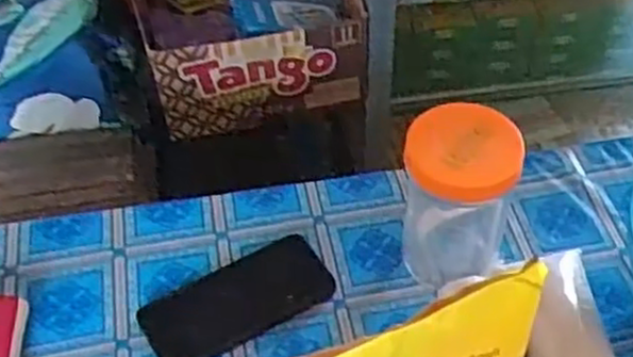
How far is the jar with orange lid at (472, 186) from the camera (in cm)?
71.1
